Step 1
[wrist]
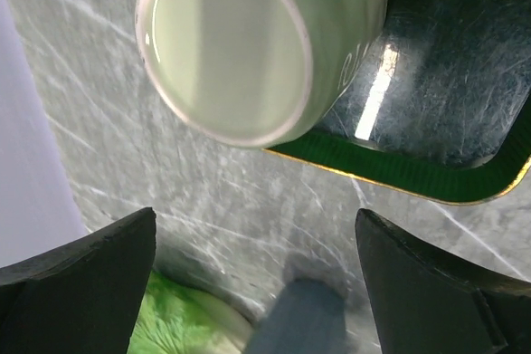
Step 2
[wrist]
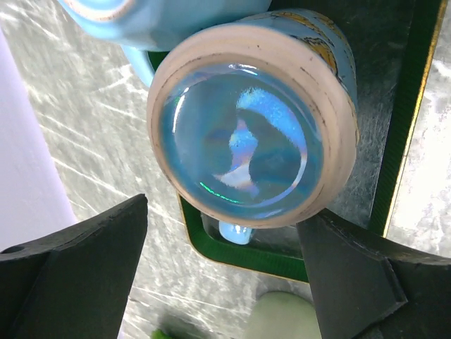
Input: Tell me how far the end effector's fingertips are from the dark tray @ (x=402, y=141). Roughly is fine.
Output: Roughly 12 centimeters.
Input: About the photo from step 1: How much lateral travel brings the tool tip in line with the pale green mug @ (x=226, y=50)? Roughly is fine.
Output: Estimate: 1 centimeter left.
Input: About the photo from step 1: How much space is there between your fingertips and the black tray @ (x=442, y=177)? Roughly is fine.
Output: Approximately 12 centimeters.
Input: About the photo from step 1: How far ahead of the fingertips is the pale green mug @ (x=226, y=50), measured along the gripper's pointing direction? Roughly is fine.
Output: 3 centimeters from the fingertips.
